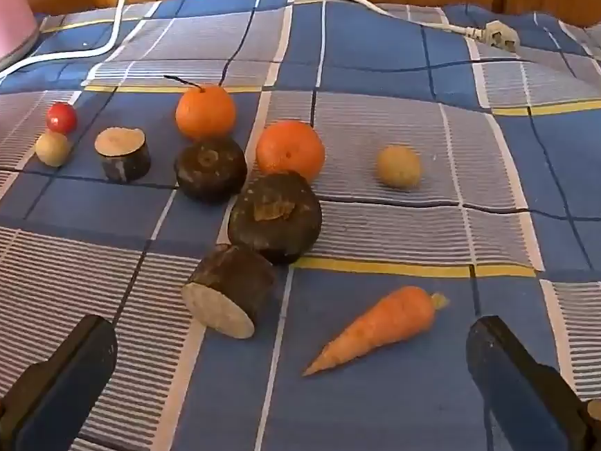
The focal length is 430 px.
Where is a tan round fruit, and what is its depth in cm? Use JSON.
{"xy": [397, 162], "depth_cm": 23.4}
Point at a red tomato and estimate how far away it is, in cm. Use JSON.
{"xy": [59, 118], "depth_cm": 28.2}
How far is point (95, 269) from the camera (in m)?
0.20
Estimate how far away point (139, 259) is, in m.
0.21
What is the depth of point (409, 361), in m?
0.17
